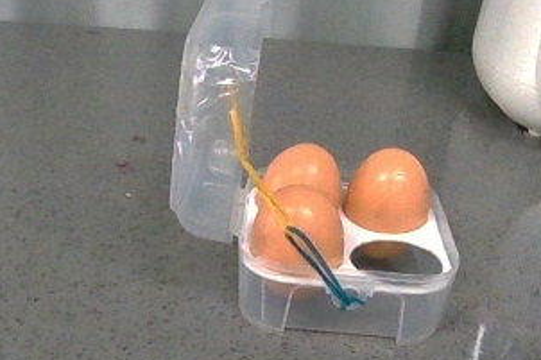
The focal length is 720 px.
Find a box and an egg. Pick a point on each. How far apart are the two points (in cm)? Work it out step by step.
Box: pixel (402, 294), depth ≈ 31.6 cm
Egg: pixel (303, 163), depth ≈ 35.2 cm
Difference in the image plane ≈ 7.4 cm
Depth difference = 35.2 - 31.6 = 3.6 cm
Distance = sqrt(difference in the image plane^2 + depth difference^2) = sqrt(7.4^2 + 3.6^2) = 8.2 cm
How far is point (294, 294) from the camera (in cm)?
32.0
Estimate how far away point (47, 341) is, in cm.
32.2
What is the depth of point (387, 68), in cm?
69.9
